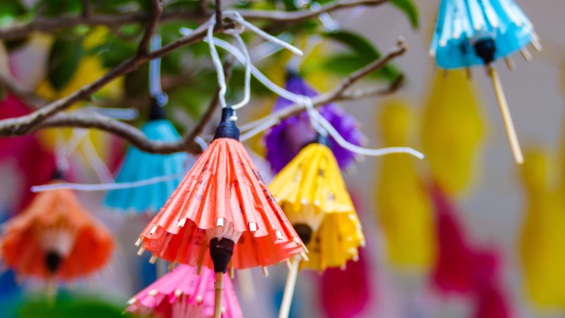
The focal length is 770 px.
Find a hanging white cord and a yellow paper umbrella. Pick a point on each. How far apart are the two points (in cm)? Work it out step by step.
Hanging white cord: at (311, 111), depth: about 31.3 cm
Yellow paper umbrella: at (315, 217), depth: about 29.6 cm
Gap across the image: about 4.3 cm
Depth gap = 31.3 - 29.6 = 1.7 cm
Total distance = sqrt(gap across the image^2 + depth gap^2) = sqrt(4.3^2 + 1.7^2) = 4.6 cm
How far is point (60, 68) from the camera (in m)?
0.433
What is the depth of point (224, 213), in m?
0.249
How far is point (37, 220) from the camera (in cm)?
36.3
